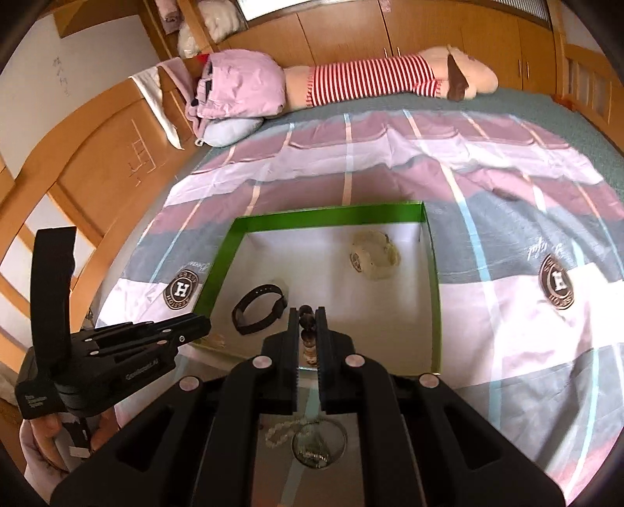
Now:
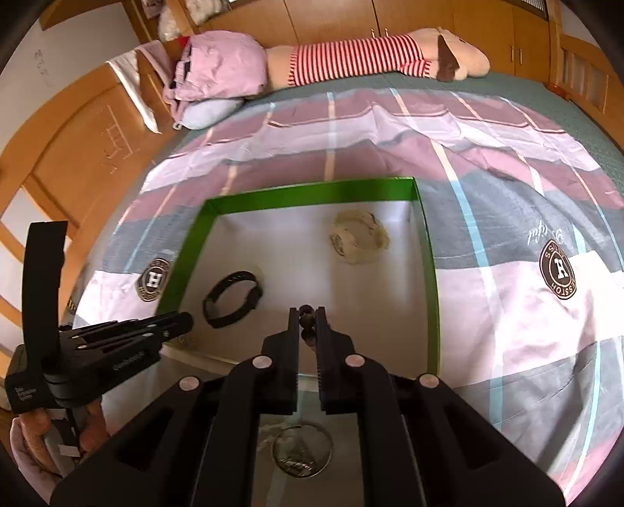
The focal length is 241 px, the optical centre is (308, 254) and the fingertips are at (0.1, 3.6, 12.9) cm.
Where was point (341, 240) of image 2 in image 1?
[358, 258]
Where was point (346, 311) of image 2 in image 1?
[362, 322]
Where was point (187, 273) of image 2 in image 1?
[218, 285]
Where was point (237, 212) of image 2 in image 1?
[263, 231]
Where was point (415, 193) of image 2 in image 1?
[424, 216]
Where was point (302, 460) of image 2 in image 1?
[319, 453]
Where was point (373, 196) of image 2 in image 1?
[387, 218]
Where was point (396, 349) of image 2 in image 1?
[403, 355]
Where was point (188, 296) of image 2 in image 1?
[218, 307]
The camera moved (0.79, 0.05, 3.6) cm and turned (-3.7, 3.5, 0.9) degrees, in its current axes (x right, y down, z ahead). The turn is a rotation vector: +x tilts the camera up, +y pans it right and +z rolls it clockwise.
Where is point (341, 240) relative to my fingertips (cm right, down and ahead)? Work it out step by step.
In image 1: (358, 258)
Lens distortion: small
Corrected for the turn = (358, 258) rotated by (3.7, -3.5, -0.9) degrees = (343, 242)
Parallax in x = 343 - 341 = 2 px, too small to triangulate
Depth ≈ 25.8 cm
Right of the camera = (x - centre x) * depth / focal length = (341 - 308) * 25.8 / 241 = 3.5 cm
Down from the camera = (y - centre y) * depth / focal length = (240 - 254) * 25.8 / 241 = -1.5 cm
Offset = (right, down, depth) - fingertips = (3.5, -1.5, 25.8) - (0.1, 3.6, 12.9) = (3.4, -5.1, 12.9) cm
Between the fingers? no
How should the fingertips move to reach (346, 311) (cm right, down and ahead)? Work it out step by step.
In image 1: (362, 322)
Lens distortion: small
Corrected for the turn = (362, 322) rotated by (3.7, -3.5, -0.9) degrees = (347, 304)
Parallax in y = 304 - 311 = -7 px, too small to triangulate
Depth ≈ 24.8 cm
Right of the camera ≈ 4.1 cm
Down from the camera ≈ 6.0 cm
Offset = (right, down, depth) - fingertips = (4.1, 6.0, 24.8) - (0.1, 3.6, 12.9) = (4.0, 2.4, 11.9) cm
Between the fingers? no
